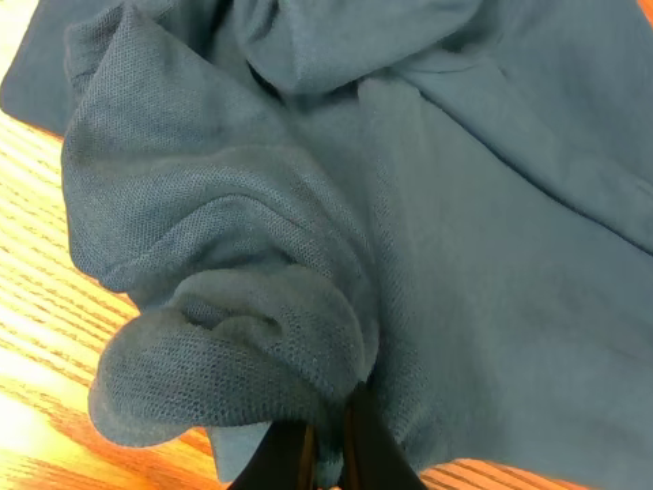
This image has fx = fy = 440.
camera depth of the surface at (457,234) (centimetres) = 26.3
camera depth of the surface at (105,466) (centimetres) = 24.0
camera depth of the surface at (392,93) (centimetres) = 24.8
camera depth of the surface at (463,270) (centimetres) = 26.3
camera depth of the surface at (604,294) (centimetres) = 29.0
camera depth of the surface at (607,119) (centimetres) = 28.4
